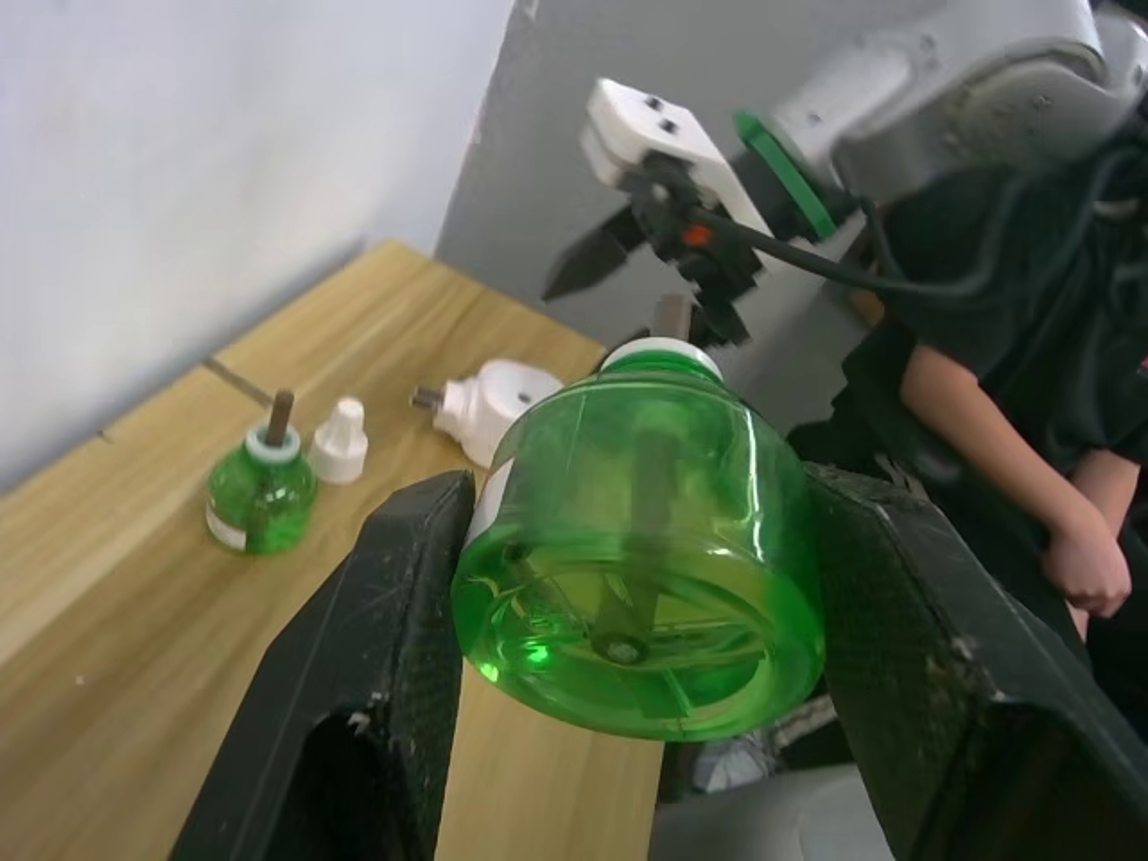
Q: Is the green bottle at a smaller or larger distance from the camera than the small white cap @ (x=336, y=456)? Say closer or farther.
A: closer
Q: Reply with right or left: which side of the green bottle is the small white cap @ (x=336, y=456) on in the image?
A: left
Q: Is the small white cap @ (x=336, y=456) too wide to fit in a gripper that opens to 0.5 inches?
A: Yep
